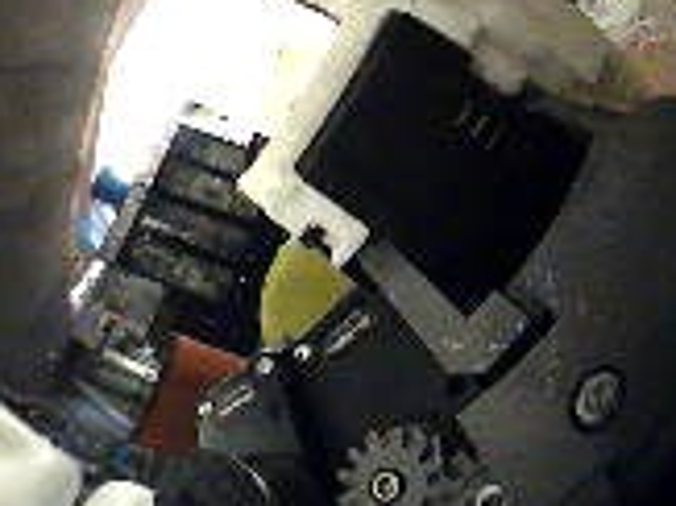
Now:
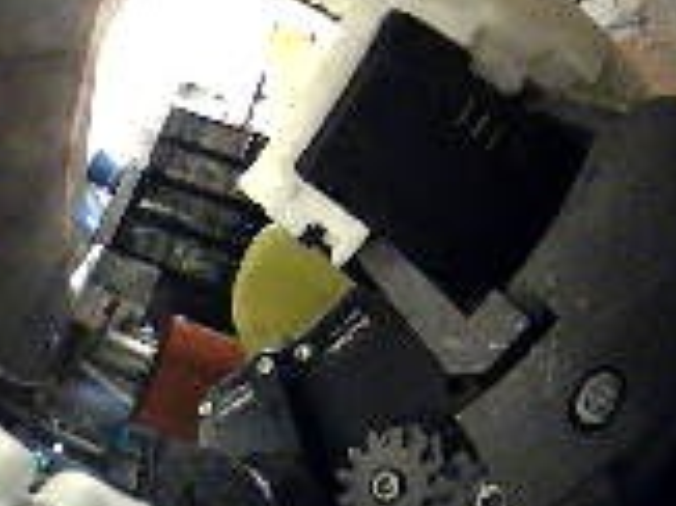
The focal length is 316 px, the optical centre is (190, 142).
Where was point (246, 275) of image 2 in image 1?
[274, 281]
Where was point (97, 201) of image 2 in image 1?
[101, 217]
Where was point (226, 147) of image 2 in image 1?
[228, 164]
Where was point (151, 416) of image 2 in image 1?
[151, 437]
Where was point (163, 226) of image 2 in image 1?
[167, 244]
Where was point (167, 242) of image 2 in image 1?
[171, 260]
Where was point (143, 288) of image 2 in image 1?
[145, 306]
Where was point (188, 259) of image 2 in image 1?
[190, 278]
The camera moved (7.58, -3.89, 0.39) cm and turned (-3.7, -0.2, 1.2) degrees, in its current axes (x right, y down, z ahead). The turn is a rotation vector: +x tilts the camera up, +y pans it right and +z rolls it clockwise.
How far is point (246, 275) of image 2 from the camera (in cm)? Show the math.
Match in image 1: (274, 281)
Lens distortion: too large to triangulate
Estimated depth ≈ 73.3 cm
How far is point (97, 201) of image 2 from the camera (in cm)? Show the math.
Match in image 1: (101, 217)
Lens distortion: small
Without the rotation = (101, 217) rotated by (3.7, 0.2, -1.2) degrees = (105, 197)
Shift in x = 105 − 97 = 8 px, too small to triangulate
Estimated depth ≈ 452.9 cm
